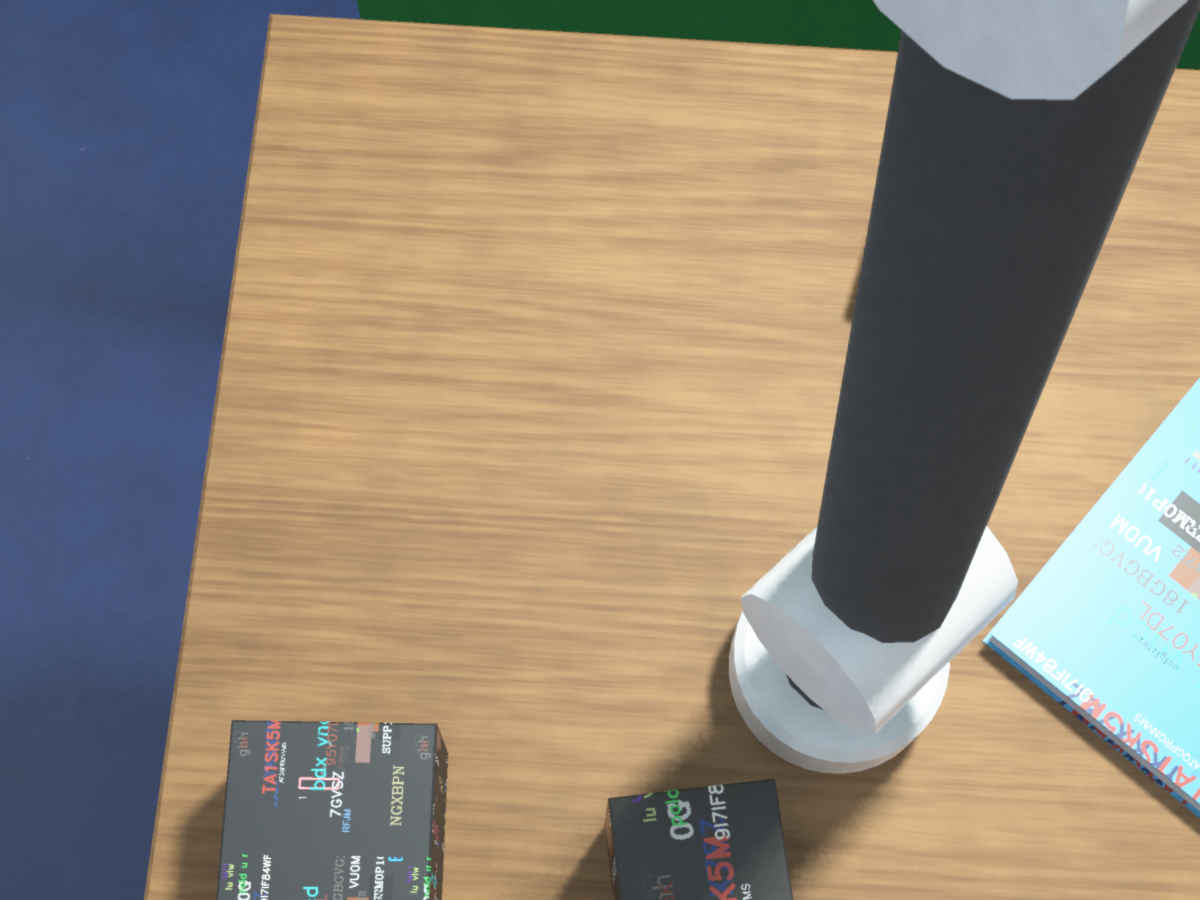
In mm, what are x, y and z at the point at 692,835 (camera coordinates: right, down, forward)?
(34, 142, 652)

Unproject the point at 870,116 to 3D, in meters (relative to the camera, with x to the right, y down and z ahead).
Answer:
(0.128, -0.158, 0.840)

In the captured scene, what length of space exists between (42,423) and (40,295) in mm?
141

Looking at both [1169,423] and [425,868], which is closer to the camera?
[425,868]

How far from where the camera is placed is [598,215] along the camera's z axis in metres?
0.82

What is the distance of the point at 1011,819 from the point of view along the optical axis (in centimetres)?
73.1

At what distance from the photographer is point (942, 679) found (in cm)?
71.6

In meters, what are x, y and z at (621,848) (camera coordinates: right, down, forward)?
(0.008, 0.146, 0.650)

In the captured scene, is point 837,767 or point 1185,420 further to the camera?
point 1185,420

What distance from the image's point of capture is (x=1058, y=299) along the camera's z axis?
1.268 feet

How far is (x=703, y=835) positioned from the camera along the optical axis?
65.2 cm

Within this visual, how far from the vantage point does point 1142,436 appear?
0.79 m

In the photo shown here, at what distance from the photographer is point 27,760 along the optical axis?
1.67 metres

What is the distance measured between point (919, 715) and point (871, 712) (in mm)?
112

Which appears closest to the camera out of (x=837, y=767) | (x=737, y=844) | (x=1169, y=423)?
(x=737, y=844)

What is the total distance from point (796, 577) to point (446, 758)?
0.19m

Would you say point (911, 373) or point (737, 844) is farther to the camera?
point (737, 844)

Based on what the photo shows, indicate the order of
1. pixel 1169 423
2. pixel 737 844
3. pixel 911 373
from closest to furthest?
pixel 911 373 → pixel 737 844 → pixel 1169 423

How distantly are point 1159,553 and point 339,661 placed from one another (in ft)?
1.15

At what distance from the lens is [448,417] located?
786mm

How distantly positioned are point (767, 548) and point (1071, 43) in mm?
512

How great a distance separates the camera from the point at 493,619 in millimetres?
756

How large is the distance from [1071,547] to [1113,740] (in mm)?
82
